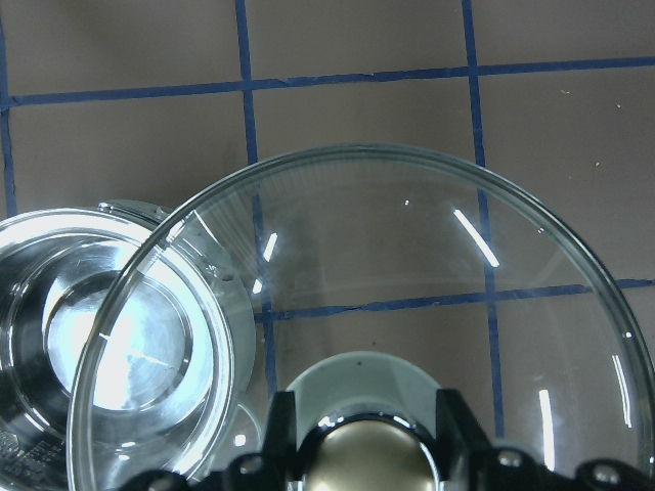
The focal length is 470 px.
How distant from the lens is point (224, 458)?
407 mm

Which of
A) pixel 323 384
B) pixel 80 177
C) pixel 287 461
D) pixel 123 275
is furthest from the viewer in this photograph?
pixel 80 177

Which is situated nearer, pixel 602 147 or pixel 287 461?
pixel 287 461

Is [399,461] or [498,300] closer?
[399,461]

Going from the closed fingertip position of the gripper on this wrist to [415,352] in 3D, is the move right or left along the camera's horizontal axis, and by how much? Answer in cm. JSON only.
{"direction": "right", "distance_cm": 7.4}

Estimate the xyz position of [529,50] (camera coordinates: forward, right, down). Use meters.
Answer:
(0.495, 0.206, -0.201)

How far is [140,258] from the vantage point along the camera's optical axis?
21.5cm

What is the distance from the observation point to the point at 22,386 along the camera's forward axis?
1.362 feet

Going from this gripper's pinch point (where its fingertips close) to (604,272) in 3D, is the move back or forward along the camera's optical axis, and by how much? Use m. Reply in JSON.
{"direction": "forward", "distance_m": 0.040}

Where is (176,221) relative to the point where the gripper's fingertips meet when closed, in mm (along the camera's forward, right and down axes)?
(58, -83, -70)

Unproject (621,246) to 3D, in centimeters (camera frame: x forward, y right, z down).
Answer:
(50.4, 30.8, 0.4)

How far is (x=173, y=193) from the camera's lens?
47.7cm

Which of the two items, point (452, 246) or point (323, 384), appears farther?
point (452, 246)

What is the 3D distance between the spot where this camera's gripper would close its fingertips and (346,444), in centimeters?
2.3

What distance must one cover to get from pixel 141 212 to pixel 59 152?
0.583 feet

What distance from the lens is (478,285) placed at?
0.496 metres

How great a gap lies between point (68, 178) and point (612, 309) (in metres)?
0.478

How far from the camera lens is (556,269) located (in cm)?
49.5

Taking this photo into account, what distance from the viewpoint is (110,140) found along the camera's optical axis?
47.3 cm

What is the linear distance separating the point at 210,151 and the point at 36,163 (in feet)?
0.563

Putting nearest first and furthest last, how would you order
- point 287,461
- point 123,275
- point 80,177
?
point 287,461 → point 123,275 → point 80,177

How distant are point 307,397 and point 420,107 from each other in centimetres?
39.4

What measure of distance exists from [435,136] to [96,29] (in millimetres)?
358

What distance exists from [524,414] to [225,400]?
324 millimetres

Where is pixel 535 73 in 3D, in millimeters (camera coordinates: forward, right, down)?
(496, 212, -178)

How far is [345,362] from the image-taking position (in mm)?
169

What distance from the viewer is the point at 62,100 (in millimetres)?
469
